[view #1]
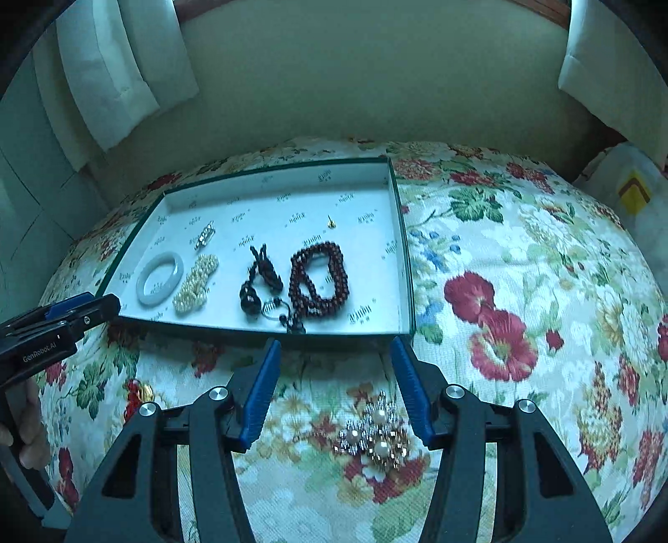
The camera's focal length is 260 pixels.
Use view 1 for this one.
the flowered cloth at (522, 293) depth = 18.0 cm
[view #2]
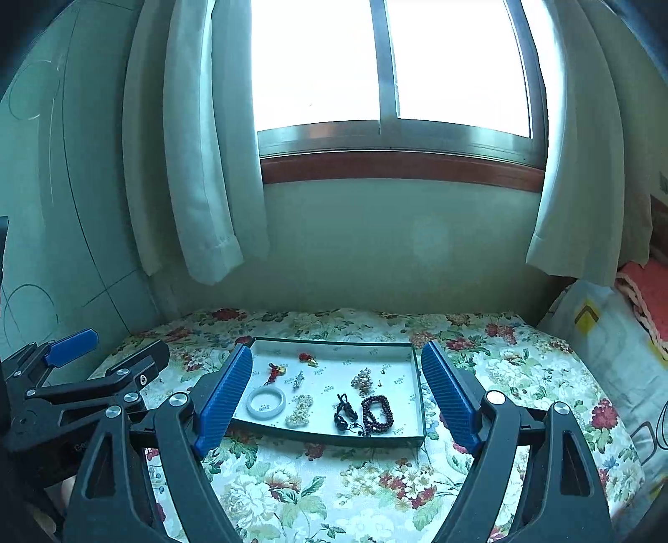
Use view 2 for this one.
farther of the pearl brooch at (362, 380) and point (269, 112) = Point (269, 112)
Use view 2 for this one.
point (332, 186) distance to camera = 61.2 cm
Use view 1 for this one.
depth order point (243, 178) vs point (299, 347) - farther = Point (243, 178)
